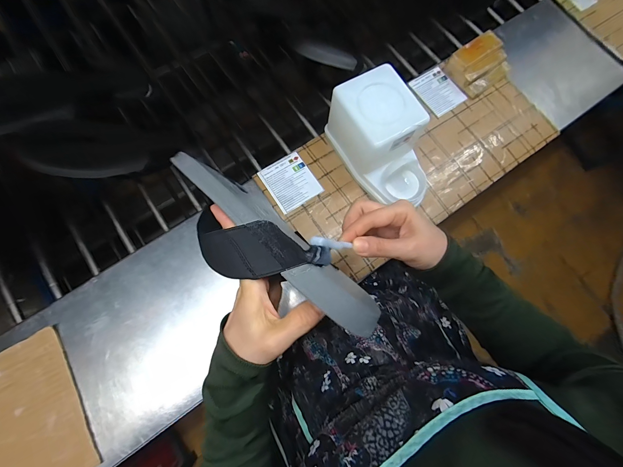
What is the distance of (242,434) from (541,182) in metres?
1.67

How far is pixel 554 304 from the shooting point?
1257 mm

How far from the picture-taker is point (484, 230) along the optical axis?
133.9cm

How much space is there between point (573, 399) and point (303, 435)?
30.7 cm

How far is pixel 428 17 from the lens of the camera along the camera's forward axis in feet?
2.06

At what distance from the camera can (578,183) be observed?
54.02 inches

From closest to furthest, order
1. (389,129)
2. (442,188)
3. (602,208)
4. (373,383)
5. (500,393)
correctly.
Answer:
(500,393), (373,383), (389,129), (442,188), (602,208)

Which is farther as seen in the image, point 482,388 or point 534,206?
point 534,206

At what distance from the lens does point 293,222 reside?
440mm

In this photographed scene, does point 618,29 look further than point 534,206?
No

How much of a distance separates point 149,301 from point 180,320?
55 mm

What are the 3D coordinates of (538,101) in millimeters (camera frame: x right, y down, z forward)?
(431, -251, 538)

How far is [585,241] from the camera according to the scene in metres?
1.33

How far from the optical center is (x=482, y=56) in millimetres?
497

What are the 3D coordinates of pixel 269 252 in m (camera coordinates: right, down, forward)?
(-0.035, 0.015, 0.228)

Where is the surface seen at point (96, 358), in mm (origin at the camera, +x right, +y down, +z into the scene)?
(-298, 173, 389)

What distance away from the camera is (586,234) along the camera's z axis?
56.05 inches

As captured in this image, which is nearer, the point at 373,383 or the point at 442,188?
the point at 373,383

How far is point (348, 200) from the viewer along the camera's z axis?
1.485 feet

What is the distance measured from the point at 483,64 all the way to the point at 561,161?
119.8 centimetres

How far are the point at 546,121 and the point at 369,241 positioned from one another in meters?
0.49

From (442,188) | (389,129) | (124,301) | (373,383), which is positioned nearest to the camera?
(373,383)

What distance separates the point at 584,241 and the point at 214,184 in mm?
1750
